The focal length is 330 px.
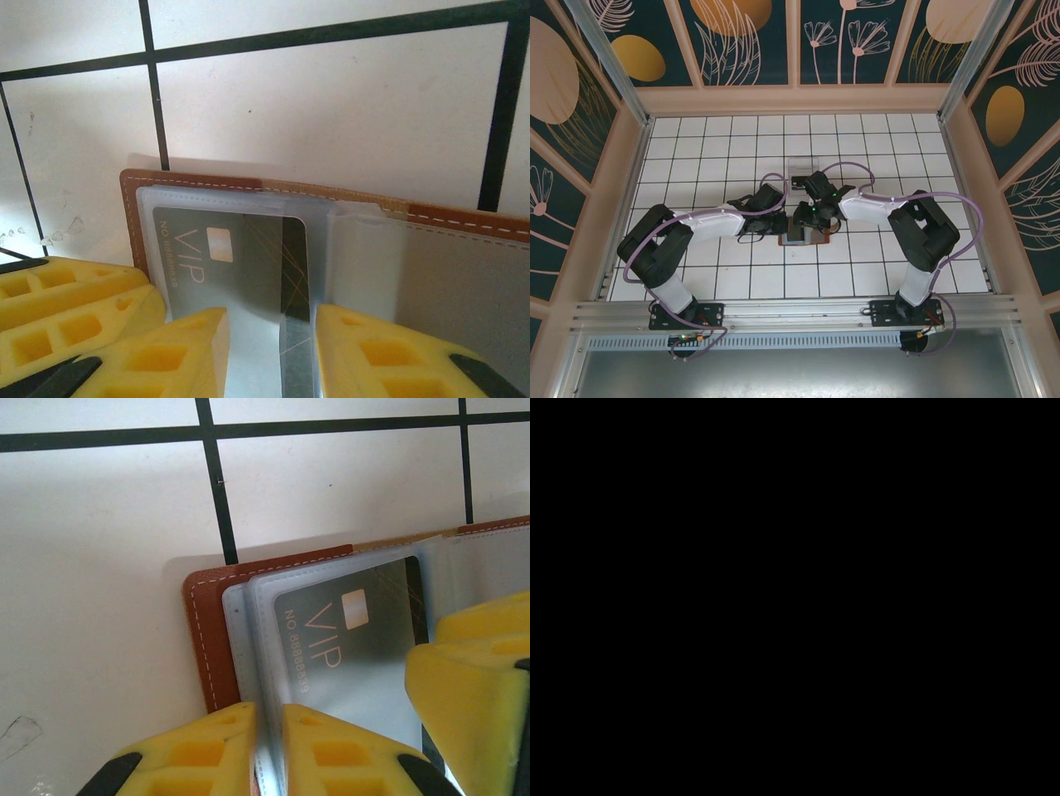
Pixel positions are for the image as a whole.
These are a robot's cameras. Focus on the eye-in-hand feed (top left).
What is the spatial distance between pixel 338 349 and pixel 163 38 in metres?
0.102

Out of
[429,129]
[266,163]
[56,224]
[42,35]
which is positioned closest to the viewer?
[429,129]

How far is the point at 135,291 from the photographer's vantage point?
0.114 m

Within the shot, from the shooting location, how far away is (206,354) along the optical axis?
0.217 ft

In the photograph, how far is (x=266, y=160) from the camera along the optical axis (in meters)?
0.099

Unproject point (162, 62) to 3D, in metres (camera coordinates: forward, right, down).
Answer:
(0.107, -0.033, -0.046)

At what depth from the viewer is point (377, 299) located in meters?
0.091

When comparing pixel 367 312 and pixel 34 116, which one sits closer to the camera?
pixel 367 312

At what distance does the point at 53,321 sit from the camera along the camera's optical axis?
9.5 cm

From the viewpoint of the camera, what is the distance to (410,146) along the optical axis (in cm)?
7.9

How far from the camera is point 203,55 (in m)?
0.099

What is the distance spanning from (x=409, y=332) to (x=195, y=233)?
6.6 centimetres

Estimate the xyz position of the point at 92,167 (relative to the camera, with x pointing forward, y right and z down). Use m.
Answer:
(0.140, -0.074, -0.015)

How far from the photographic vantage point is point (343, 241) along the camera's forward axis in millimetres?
90

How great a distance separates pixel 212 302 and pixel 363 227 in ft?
0.187

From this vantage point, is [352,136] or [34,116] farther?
[34,116]

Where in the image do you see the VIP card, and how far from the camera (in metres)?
(240, 257), 0.100 metres

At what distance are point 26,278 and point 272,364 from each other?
3.49 inches
